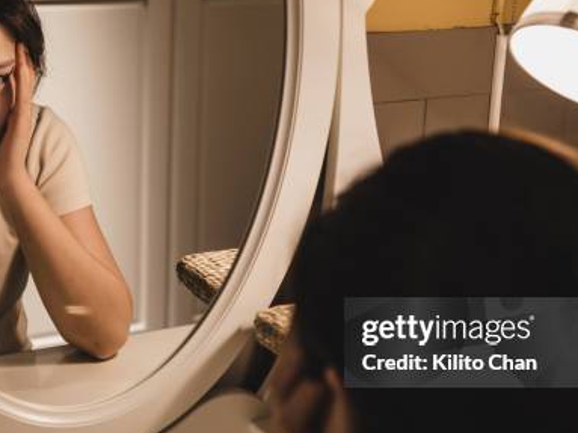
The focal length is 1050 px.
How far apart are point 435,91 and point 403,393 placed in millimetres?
588

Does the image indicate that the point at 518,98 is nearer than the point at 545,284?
No

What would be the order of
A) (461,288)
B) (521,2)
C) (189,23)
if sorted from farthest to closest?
(521,2)
(189,23)
(461,288)

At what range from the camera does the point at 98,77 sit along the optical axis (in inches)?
31.3

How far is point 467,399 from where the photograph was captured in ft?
1.65

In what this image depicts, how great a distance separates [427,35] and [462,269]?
61cm

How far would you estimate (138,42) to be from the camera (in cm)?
81

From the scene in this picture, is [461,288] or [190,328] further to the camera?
[190,328]

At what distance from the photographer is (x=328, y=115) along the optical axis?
916 mm

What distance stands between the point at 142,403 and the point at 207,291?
0.36ft

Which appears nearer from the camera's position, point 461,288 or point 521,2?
point 461,288

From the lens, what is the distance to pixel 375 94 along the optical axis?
1003 mm

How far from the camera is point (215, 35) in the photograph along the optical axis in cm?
84

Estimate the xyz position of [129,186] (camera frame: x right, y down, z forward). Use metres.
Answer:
(-0.13, -0.02, 0.83)

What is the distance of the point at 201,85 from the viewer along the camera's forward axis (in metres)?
0.85

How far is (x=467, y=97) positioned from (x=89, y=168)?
43 centimetres

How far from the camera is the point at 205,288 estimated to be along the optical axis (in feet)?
2.92

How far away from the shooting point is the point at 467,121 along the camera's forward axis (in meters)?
1.08

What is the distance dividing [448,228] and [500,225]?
0.02 m

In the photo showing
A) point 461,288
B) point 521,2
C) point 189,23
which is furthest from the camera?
point 521,2

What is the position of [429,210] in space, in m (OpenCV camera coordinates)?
(0.06, 0.00, 0.46)

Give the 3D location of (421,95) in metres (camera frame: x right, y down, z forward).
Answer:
(0.13, -0.12, 1.03)

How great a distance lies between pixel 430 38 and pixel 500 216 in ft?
1.97
